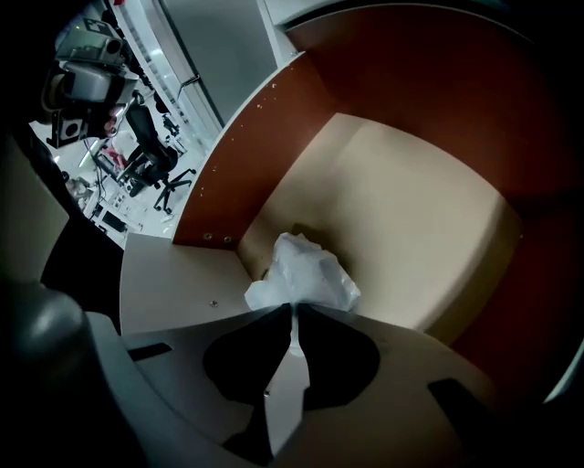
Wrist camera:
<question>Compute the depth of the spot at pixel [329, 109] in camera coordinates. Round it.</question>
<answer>~16 centimeters</answer>
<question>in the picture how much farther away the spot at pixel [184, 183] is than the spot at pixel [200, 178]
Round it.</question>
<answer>~86 centimeters</answer>
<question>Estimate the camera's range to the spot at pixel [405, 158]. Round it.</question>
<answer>~13 centimeters</answer>
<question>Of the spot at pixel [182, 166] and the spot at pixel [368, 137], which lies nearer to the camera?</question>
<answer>the spot at pixel [368, 137]</answer>
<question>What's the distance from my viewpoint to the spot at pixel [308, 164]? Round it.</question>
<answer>~19 centimeters</answer>
